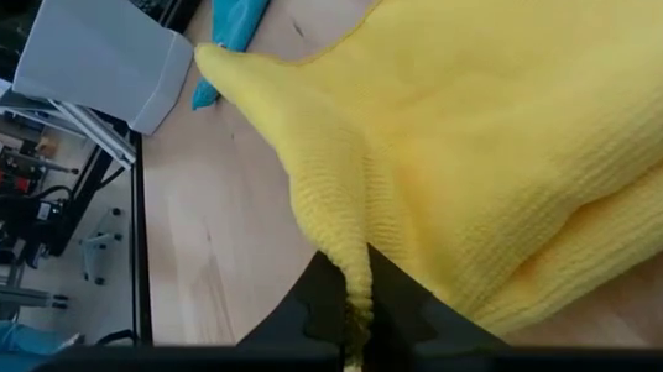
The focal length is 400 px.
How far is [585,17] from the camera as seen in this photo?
0.449ft

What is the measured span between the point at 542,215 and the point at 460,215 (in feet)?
0.074

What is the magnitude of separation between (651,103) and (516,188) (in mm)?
38

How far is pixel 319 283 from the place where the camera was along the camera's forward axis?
0.077 metres

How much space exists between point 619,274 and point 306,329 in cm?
10.2

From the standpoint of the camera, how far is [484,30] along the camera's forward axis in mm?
163

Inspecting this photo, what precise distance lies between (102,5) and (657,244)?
0.490 metres

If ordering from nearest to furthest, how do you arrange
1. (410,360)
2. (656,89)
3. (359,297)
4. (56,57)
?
(410,360) < (359,297) < (656,89) < (56,57)

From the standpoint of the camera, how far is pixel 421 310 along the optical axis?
0.067 meters

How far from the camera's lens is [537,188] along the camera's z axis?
4.53 inches

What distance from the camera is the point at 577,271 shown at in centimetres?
11.2

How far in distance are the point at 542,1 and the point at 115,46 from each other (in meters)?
0.426

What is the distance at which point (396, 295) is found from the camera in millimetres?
72

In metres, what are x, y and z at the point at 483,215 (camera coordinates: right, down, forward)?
(0.045, 0.009, 0.121)

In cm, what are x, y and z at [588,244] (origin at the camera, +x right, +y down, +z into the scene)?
(7.0, 1.6, 11.2)

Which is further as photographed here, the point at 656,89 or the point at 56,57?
the point at 56,57

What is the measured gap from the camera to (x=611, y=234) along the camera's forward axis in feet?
0.358

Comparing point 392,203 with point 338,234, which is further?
point 392,203

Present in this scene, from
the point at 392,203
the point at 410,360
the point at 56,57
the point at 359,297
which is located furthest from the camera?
the point at 56,57

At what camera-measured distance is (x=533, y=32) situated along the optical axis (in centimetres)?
14.8

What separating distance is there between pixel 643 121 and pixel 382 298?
0.283ft

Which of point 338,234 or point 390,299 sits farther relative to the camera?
point 338,234

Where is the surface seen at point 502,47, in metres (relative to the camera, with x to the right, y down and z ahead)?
(0.065, -0.052, 0.155)
